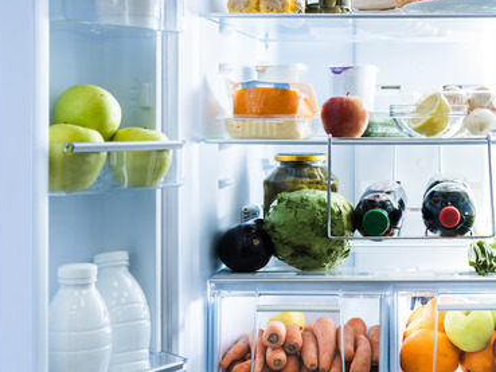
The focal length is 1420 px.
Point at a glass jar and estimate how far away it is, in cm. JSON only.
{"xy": [297, 175], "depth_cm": 222.9}
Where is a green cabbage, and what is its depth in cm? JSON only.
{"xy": [309, 228], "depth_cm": 212.3}
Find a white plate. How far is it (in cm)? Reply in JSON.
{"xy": [488, 6], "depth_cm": 206.6}
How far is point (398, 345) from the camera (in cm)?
213.6
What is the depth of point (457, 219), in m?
2.086
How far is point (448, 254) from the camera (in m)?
2.374
